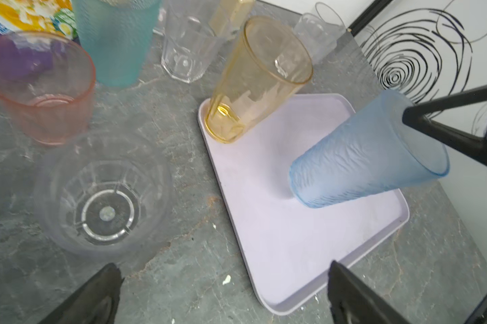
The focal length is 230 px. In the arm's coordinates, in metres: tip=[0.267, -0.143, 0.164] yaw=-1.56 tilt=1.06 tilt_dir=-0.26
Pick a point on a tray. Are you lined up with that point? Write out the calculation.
Tray: at (288, 236)
Going straight down, the gripper lands at: (151, 281)
Error right in the picture ≈ 0.172 m
Error up in the picture ≈ 0.050 m
Picture right, in the arm's axes = (cos(yaw), sin(yaw)) = (cos(-1.56), sin(-1.56)) = (0.011, -1.000)
Picture up, in the arm's axes = (-sin(yaw), cos(yaw)) = (1.000, 0.011)
Move = error right × picture right + error up × picture up = 0.172 × (0.011, -1.000) + 0.050 × (1.000, 0.011) = (0.052, -0.171) m
Goal = tip + move = (0.267, -0.143) + (0.052, -0.171) = (0.319, -0.314) m
Length of the move = √(0.052² + (-0.171)²) = 0.179 m
Lined up (within 0.02 m)? 0.179 ≥ 0.02, so no
